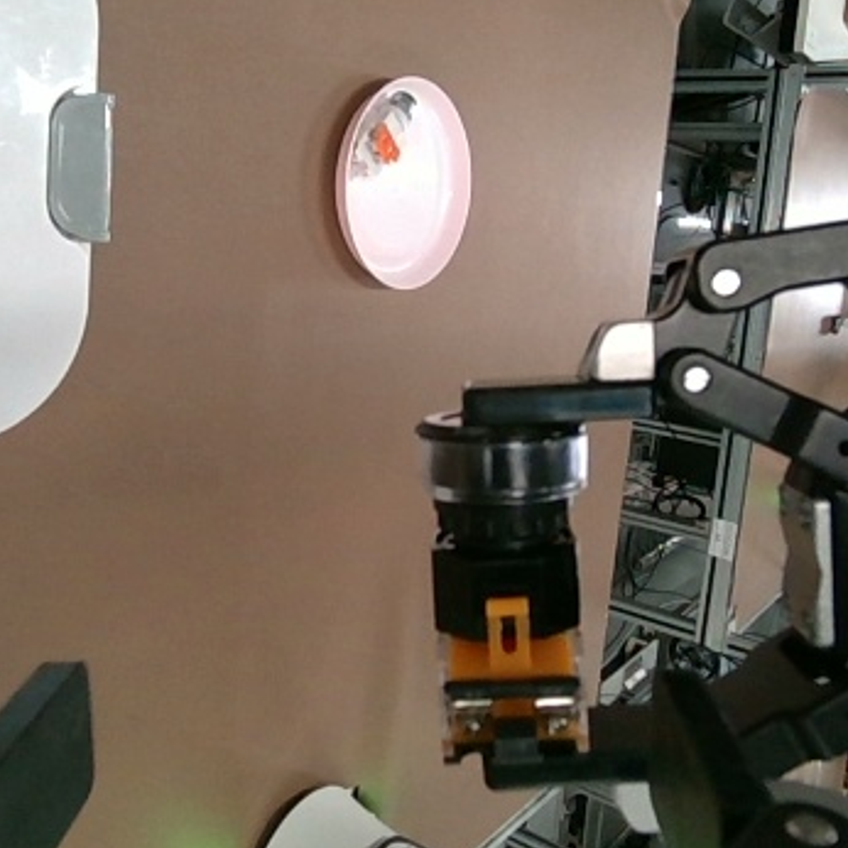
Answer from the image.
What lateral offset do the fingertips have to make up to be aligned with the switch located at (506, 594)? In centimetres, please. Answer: right: 2.5
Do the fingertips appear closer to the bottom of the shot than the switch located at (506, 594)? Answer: yes
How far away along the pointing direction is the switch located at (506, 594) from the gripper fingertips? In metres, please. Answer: 0.025
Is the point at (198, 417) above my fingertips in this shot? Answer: yes
